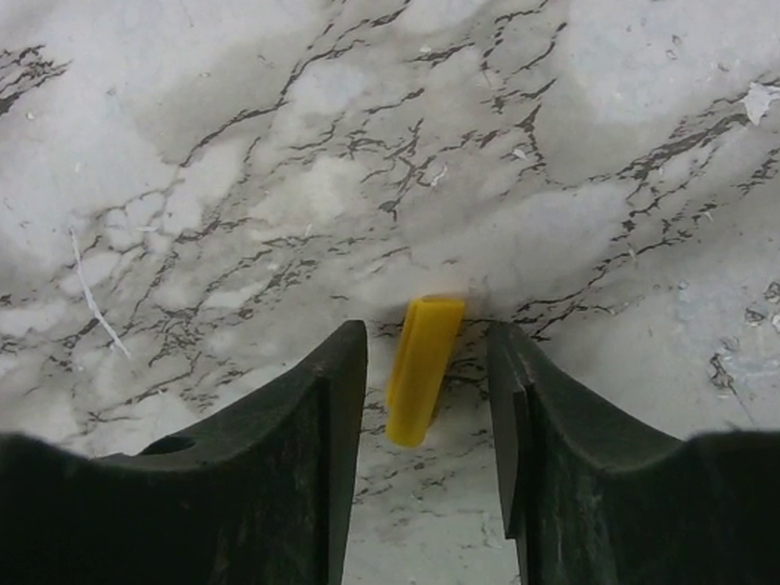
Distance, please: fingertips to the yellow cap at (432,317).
0.5 cm

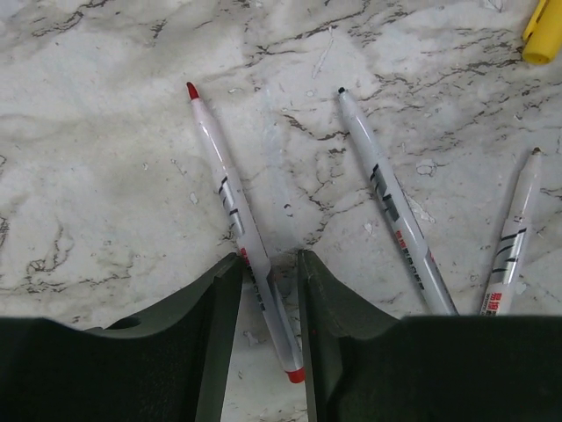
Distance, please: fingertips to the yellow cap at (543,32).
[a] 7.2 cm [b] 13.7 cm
b

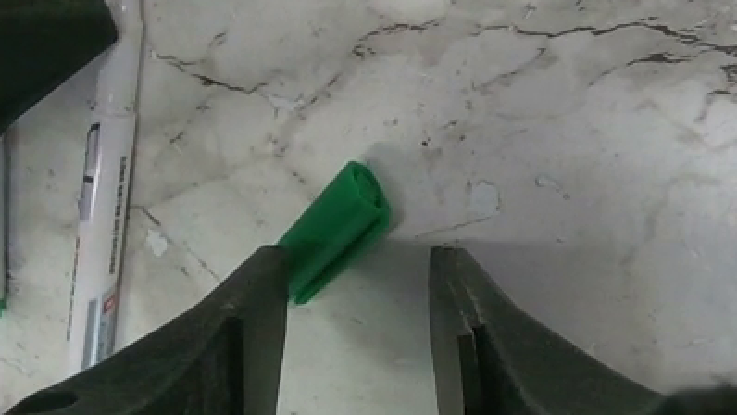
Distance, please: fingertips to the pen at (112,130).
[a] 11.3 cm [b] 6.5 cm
b

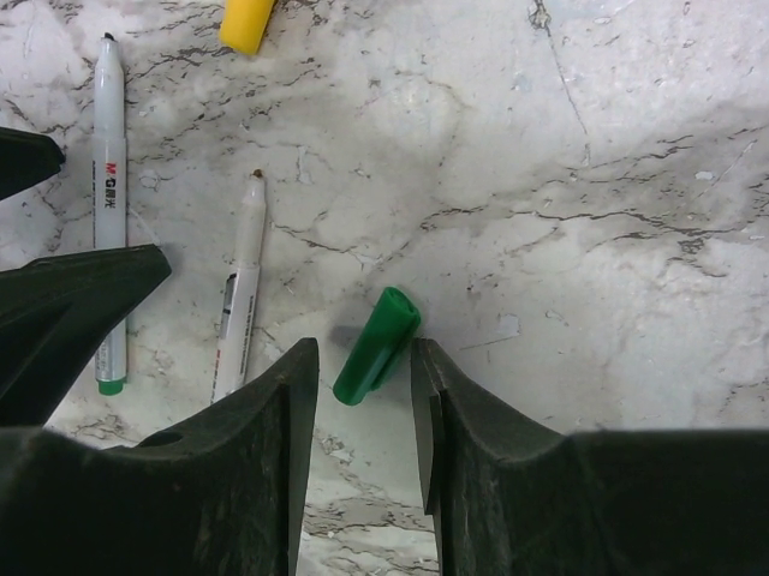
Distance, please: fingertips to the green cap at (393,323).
1.4 cm

